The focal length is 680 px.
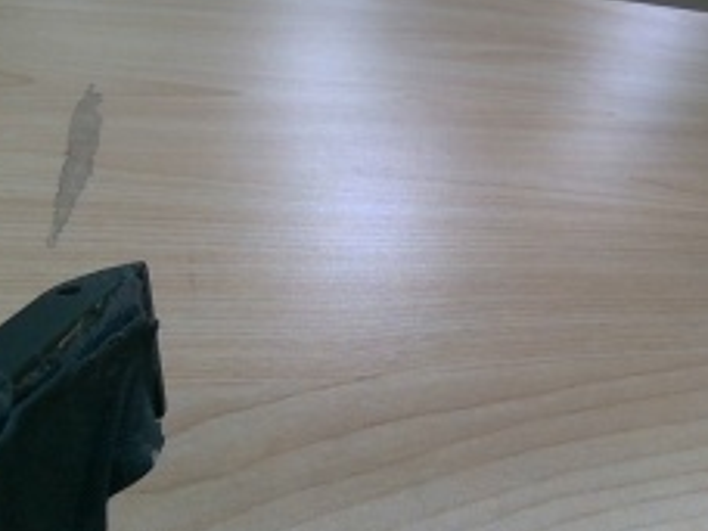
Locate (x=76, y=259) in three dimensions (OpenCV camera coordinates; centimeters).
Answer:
(-7.1, -0.2, 18.1)

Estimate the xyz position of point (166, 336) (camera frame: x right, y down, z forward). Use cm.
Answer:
(-4.4, 1.7, 16.5)

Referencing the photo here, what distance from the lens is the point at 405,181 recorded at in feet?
0.78

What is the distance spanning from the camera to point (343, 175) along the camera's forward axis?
0.23 m

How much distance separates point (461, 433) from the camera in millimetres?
155

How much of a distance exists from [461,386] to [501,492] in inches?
1.18

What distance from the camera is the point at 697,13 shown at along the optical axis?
0.50 meters

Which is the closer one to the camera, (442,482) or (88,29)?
(442,482)

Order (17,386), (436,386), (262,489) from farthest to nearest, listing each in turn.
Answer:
(436,386), (262,489), (17,386)

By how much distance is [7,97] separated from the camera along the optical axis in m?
0.24

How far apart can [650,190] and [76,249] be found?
208mm

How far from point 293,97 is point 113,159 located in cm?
8.1

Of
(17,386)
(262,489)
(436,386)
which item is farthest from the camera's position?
(436,386)

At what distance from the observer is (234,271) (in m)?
0.19

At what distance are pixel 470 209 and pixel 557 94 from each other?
127 mm

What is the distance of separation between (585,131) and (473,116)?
2.05 inches

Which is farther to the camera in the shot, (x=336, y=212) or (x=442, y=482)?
(x=336, y=212)

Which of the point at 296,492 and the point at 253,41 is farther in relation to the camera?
the point at 253,41

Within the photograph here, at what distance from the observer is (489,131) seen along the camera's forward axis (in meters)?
0.28

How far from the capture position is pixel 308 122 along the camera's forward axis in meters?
0.26

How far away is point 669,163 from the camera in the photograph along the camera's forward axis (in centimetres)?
28.4

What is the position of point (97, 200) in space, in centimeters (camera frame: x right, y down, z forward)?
(-7.3, -1.9, 20.2)

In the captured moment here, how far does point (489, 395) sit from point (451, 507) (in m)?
0.03
